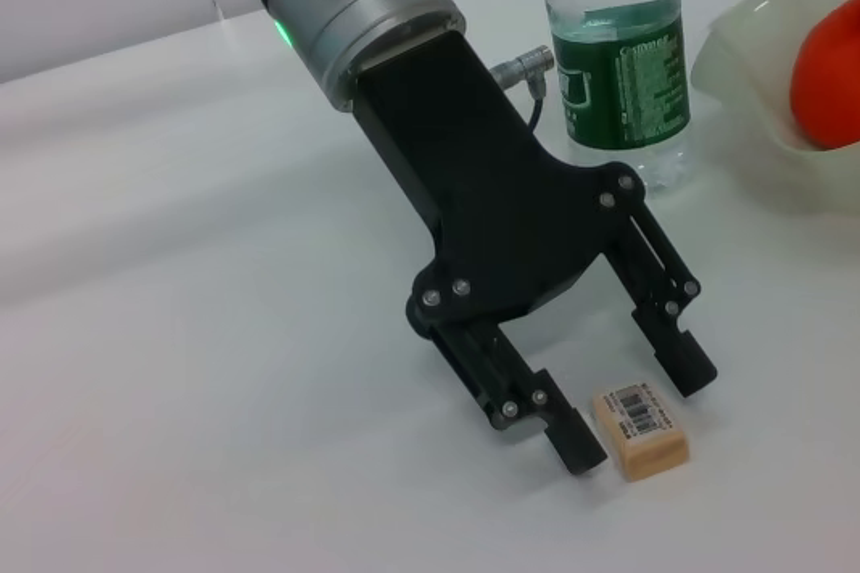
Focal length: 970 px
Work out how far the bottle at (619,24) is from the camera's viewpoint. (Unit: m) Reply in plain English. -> The bottle at (619,24) has a depth from the camera of 0.412 metres.
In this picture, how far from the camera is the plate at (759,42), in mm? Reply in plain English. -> The distance between the lens and the plate at (759,42) is 491 millimetres.
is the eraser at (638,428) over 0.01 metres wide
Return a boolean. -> True
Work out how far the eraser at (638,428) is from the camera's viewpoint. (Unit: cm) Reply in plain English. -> From the lens, the eraser at (638,428) is about 31.1 centimetres away.
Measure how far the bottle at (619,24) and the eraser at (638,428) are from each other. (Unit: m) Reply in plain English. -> The vector from the bottle at (619,24) to the eraser at (638,428) has a length of 0.178 metres.
